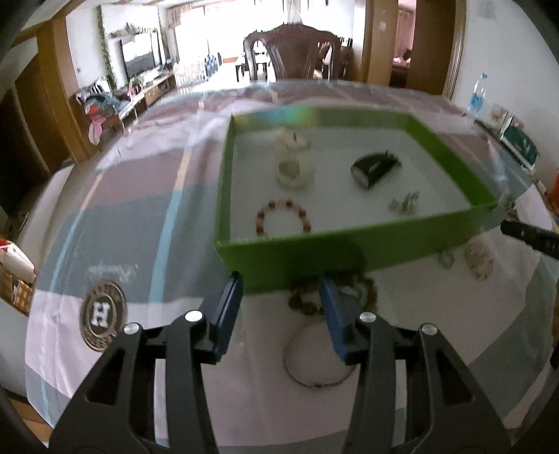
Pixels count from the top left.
[request] From the camera, how far is the dark chair at (297, 52) in mm? Format: JSON
[reply] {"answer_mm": 761}
[request] From where this photo was taken, how far away is the patterned tablecloth at (139, 227) in mm? Format: JSON
[reply] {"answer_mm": 226}
[request] Please tell me the depth of pixel (152, 197) as seen from the camera. [mm] Format: JSON
[reply] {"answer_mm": 259}
[request] Kindly provide the distance between the patterned tablecloth at (139, 227) and the dark chair at (297, 52). [mm] Format: JSON
[reply] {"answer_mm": 983}
[request] How far does pixel (301, 126) lie from the point of view of this shot in mm? Format: JSON
[reply] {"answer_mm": 275}
[request] Straight-line distance, pixel (324, 328) to the green box at (349, 244) in mm? Format: JSON
[reply] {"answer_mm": 73}
[request] Does the green box at (349, 244) lie farther from the camera than pixel (112, 141)? Format: JSON
[reply] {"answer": false}
